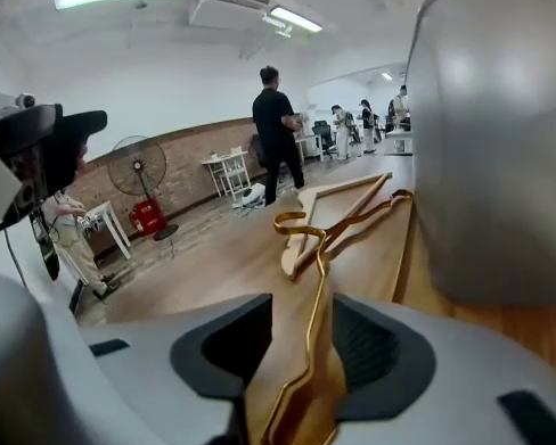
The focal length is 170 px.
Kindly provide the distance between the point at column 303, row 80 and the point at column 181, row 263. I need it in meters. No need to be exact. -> 5.3 m
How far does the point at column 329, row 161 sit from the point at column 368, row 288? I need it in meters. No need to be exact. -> 4.6 m
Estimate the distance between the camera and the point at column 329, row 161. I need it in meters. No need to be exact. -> 4.2 m
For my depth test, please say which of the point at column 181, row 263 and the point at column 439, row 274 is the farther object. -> The point at column 181, row 263
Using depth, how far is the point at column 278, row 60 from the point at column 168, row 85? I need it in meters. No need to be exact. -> 2.7 m
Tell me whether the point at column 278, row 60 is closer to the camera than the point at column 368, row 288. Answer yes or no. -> No
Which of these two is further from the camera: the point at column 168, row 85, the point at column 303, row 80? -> The point at column 303, row 80
